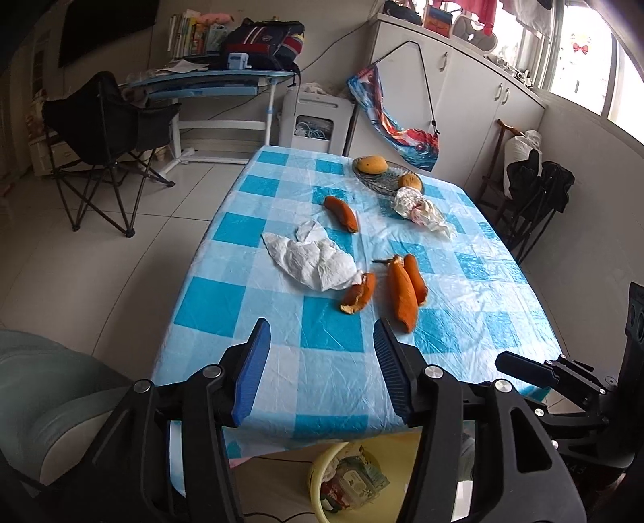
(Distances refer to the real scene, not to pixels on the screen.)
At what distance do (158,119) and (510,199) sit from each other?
166.6 cm

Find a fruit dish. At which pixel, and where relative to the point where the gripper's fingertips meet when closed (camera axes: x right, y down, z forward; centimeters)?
[374,179], offset (10.4, -19.1, 31.9)

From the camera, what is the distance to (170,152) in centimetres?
126.8

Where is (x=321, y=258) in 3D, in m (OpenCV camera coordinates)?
(0.001, -0.003, 0.247)

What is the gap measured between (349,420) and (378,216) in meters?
0.28

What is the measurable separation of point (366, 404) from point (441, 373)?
116mm

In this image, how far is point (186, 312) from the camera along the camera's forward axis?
18.9 centimetres

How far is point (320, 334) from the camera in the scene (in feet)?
0.67

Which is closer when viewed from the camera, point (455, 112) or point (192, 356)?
point (192, 356)

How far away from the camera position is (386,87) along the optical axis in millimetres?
972

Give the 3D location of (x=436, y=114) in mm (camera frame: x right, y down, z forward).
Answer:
(618, -780, 1049)

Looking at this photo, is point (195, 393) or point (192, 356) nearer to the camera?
point (195, 393)

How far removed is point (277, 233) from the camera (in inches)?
11.37

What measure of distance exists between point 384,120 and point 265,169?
94.5 centimetres

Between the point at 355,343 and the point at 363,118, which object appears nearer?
the point at 355,343

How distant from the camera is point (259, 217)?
0.31 m

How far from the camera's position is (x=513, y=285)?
0.977ft

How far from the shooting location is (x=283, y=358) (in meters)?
0.18
